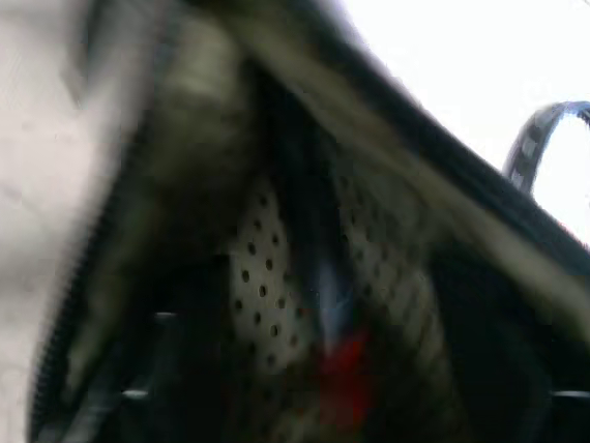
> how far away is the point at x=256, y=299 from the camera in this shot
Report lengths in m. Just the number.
0.13
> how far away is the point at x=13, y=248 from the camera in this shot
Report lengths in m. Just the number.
0.10
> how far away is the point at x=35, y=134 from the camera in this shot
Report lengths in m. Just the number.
0.11
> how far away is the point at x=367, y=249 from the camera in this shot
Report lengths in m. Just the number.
0.14
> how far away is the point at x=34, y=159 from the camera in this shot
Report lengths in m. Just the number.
0.11
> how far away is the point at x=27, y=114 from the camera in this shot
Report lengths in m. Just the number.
0.11
